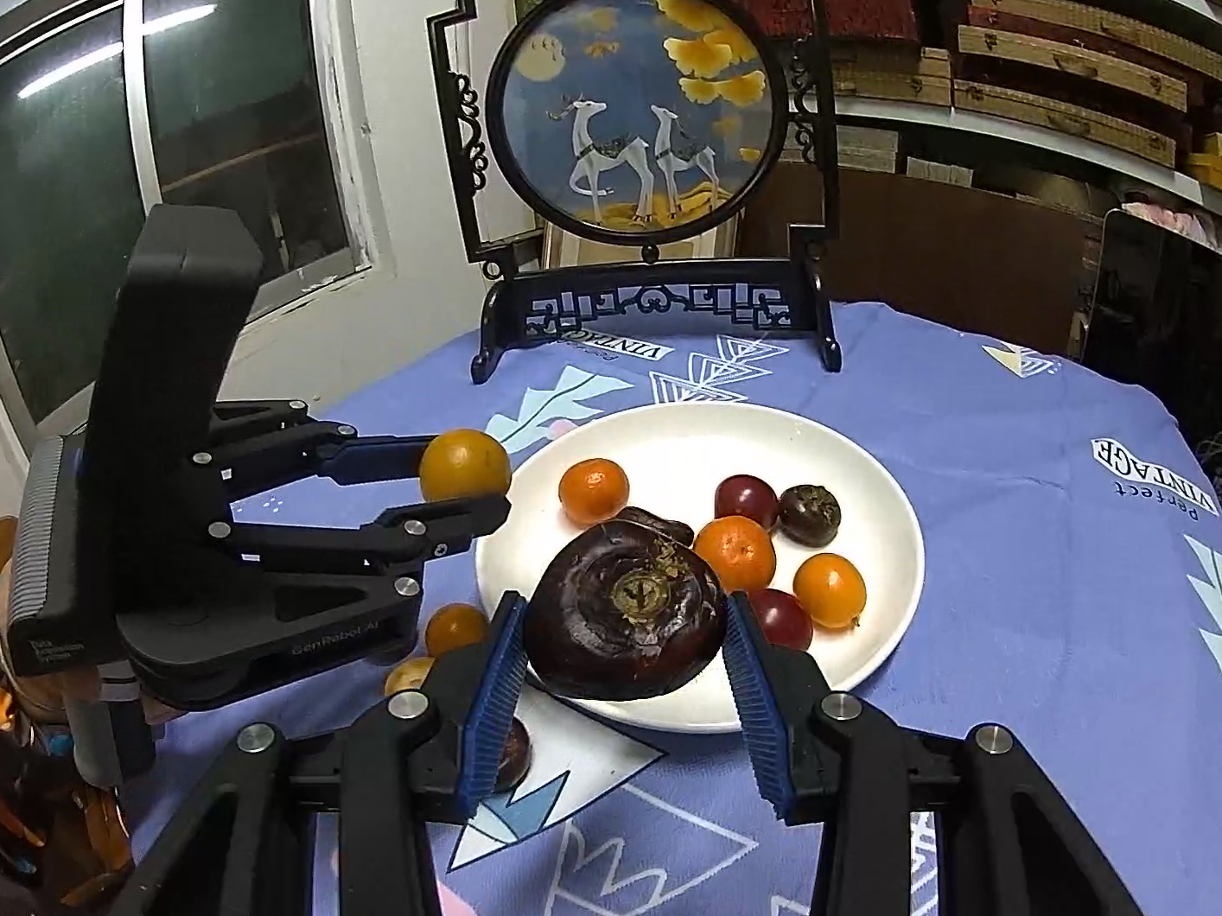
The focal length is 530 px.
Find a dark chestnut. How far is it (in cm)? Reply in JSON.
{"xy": [626, 608], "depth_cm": 11.0}
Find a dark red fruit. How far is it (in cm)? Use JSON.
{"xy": [746, 495], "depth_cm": 30.0}
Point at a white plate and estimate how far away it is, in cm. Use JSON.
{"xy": [674, 453], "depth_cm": 38.8}
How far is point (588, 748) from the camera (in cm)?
22.6
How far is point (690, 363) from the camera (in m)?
0.538
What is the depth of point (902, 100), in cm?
82.6
